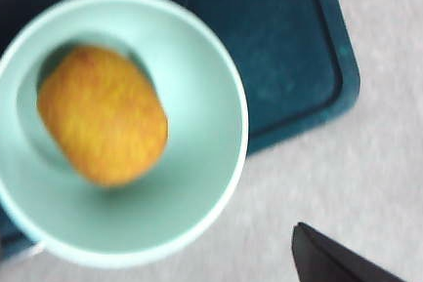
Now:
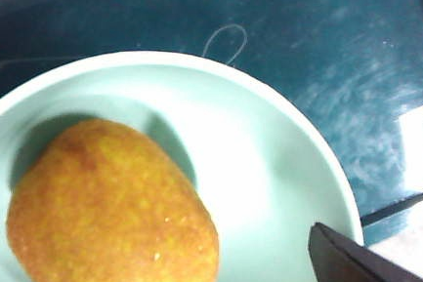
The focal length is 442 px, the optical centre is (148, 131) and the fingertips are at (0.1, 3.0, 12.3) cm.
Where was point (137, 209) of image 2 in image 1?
[117, 91]
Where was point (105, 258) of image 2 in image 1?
[99, 118]
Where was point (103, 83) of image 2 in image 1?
[96, 18]
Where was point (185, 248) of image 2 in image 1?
[146, 117]
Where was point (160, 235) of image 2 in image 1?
[131, 108]
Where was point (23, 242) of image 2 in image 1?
[50, 109]
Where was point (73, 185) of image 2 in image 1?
[80, 75]
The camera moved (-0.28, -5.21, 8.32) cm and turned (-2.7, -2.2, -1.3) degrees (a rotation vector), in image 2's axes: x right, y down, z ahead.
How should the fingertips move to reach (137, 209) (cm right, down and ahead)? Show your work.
Same point in image 1: (117, 91)
Lens distortion: small
Without the rotation = (117, 91) rotated by (2.7, 2.2, 1.3) degrees = (135, 69)
Disparity in y = 69 - 209 = -140 px
Pixels from centre = 69 - 131 = -62 px
Depth = (focal length × move down - pixels from centre × move ahead) / disparity = (442 × (-5.21) - (-62) × 8.32) / (-140) = (-2302.82 - (-515.84)) / (-140) = -1786.98 / (-140) = 12.8 cm
Right of the camera = (x - centre x) × depth / focal length = (137 - 148) × 12.8 / 442 = -0.3 cm
Down from the camera = (y - centre y) × depth / focal length = (209 - 131) × 12.8 / 442 = 2.3 cm
From the fingertips = (right, down, depth) - fingertips = (-0.3, 2.3, 12.8) - (0.1, 3.0, 12.3) = (-0.4, -0.7, 0.5) cm
Between the fingers? maybe
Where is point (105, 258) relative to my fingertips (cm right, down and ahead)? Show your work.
Same point in image 1: (99, 118)
Lens distortion: small
Without the rotation = (99, 118) rotated by (2.7, 2.2, 1.3) degrees = (117, 96)
Disparity in y = 96 - 258 = -162 px
Pixels from centre = 96 - 131 = -35 px
Depth = (focal length × move down - pixels from centre × move ahead) / disparity = (442 × (-5.21) - (-35) × 8.32) / (-162) = (-2302.82 - (-291.2)) / (-162) = -2011.62 / (-162) = 12.4 cm
Right of the camera = (x - centre x) × depth / focal length = (105 - 148) × 12.4 / 442 = -1.2 cm
Down from the camera = (y - centre y) × depth / focal length = (258 - 131) × 12.4 / 442 = 3.6 cm
From the fingertips = (right, down, depth) - fingertips = (-1.2, 3.6, 12.4) - (0.1, 3.0, 12.3) = (-1.3, 0.6, 0.1) cm
Between the fingers? yes
